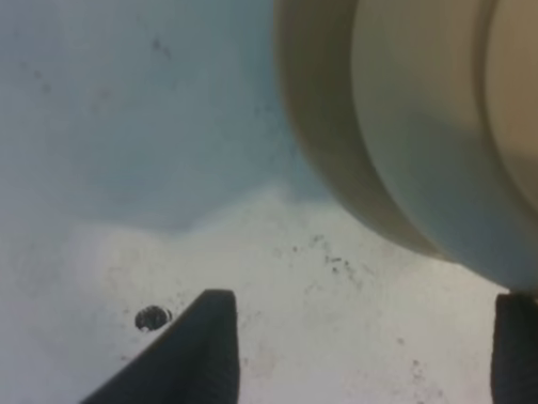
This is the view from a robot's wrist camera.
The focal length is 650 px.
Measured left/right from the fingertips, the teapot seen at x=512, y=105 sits 2.1 cm to the right.
